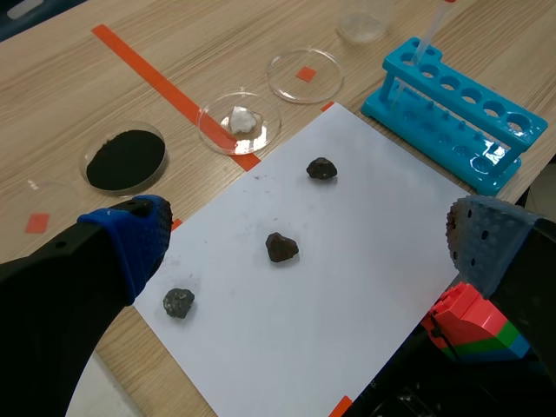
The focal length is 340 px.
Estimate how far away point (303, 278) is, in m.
0.29
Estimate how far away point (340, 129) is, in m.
0.37
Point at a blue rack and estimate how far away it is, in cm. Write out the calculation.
Location: (478, 156)
Endpoints: (385, 70), (521, 163)
Apparent size = sqrt((521 - 385)^2 + (163 - 70)^2) = 165 px
True size: about 16.1 cm
Depth = focal length * true size / apparent size = 340 * 16.1 / 165 = 33.2 cm
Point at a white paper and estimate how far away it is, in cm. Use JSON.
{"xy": [287, 338], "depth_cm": 27.2}
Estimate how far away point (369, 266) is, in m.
0.30
